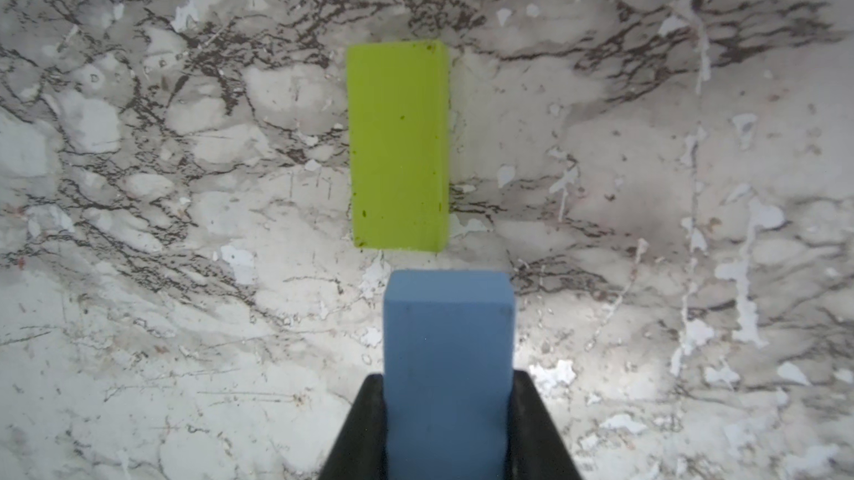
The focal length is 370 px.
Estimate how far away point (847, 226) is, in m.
0.11
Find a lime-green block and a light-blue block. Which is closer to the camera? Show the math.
Lime-green block: pixel (399, 146), depth ≈ 11.5 cm
Light-blue block: pixel (448, 373), depth ≈ 7.7 cm
Compare the depths: 7.7 < 11.5
Answer: light-blue block
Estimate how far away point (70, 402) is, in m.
0.18
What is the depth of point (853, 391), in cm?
11.4
